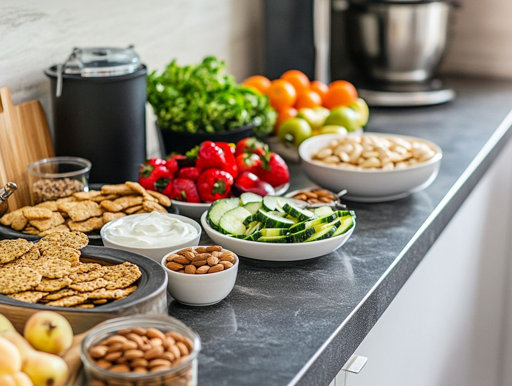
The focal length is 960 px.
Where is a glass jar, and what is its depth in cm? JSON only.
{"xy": [141, 379], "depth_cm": 92.7}
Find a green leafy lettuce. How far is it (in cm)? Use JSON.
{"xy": [207, 100], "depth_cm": 153.2}
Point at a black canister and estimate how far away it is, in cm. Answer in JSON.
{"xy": [101, 110], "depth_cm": 137.1}
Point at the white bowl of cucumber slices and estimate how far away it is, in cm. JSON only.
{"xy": [276, 227], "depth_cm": 123.7}
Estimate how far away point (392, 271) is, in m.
1.24
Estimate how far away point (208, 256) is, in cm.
113.5
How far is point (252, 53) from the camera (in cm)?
205.3
